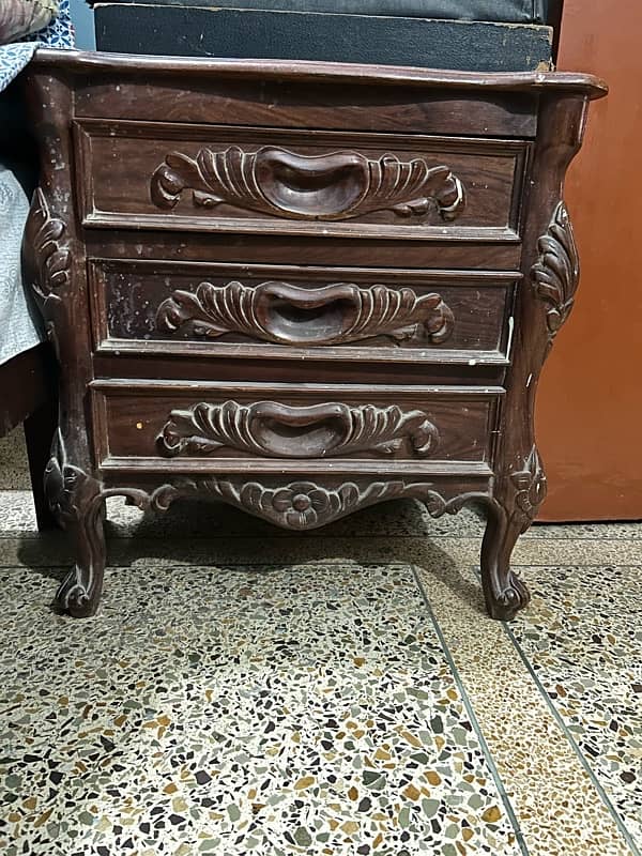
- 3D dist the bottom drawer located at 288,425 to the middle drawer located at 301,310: 12.1cm.
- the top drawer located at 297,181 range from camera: 100.8cm.
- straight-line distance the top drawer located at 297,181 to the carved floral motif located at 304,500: 33.3cm.
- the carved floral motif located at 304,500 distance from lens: 110.1cm.
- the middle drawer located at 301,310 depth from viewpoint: 105.4cm.
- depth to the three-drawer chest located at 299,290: 103.0cm.
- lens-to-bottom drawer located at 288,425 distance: 107.9cm.
